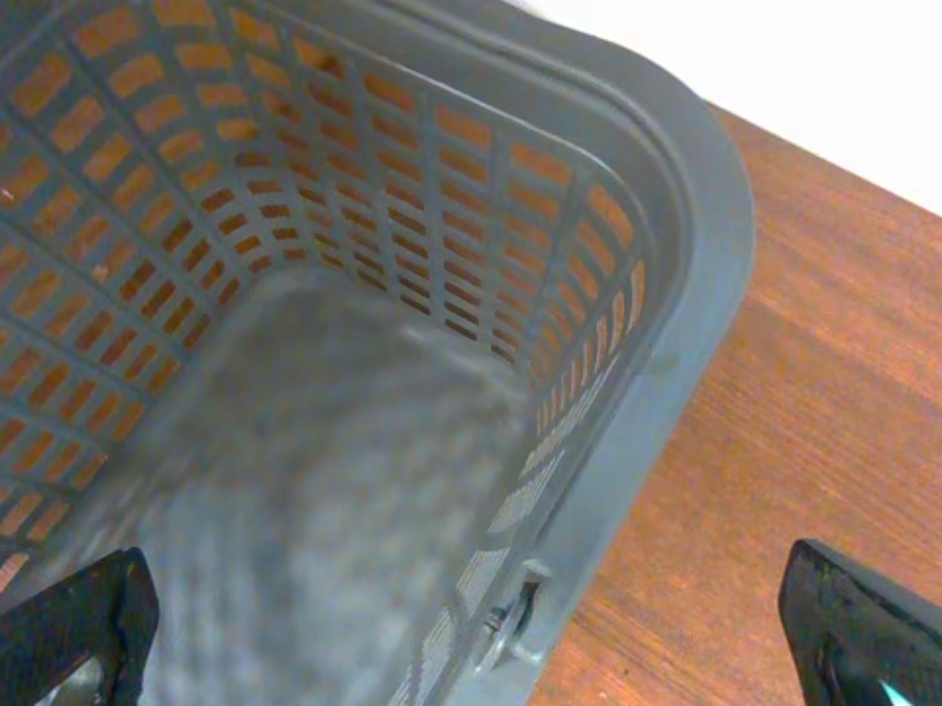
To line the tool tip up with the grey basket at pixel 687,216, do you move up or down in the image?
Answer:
Up.
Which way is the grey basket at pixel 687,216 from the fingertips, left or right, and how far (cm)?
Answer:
6.4 centimetres right.
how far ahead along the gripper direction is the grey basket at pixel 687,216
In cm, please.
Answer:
About 11.6 centimetres.
